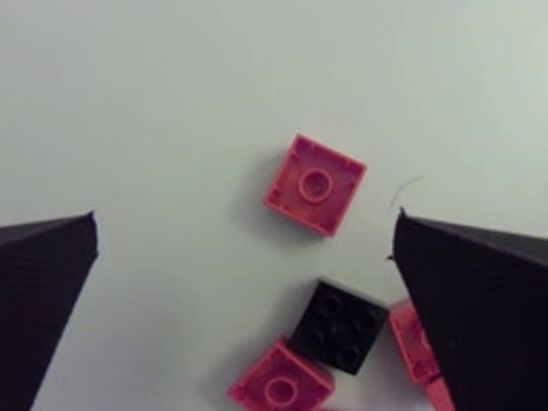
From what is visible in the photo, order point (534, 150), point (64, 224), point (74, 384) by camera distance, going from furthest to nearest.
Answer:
point (74, 384) > point (534, 150) > point (64, 224)

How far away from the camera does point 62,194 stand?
0.227 m

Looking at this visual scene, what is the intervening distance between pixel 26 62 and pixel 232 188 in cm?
14.1

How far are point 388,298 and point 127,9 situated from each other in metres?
0.194

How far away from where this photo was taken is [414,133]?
8.19 inches

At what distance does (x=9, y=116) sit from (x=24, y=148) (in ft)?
0.073

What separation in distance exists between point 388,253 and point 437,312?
116 mm

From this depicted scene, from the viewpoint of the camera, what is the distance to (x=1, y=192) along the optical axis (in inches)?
9.14

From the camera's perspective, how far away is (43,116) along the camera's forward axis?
232mm

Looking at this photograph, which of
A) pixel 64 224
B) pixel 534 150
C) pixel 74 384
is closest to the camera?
pixel 64 224

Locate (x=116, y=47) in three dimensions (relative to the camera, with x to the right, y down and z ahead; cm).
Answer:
(-8.1, -8.0, 22.8)

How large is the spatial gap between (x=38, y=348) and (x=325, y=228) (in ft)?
0.446

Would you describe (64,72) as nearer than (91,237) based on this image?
No

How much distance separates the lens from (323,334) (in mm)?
189

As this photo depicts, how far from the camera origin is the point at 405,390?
0.664ft

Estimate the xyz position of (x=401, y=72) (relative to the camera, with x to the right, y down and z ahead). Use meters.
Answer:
(0.060, -0.059, 0.210)

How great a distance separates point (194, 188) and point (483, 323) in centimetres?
16.2

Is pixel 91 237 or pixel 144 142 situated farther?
pixel 144 142

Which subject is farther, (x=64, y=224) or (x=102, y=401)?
(x=102, y=401)

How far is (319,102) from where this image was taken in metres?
0.214

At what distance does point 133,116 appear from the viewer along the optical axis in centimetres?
22.5

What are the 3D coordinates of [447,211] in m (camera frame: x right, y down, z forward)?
(0.077, 0.005, 0.205)

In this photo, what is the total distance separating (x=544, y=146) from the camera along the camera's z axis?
200mm
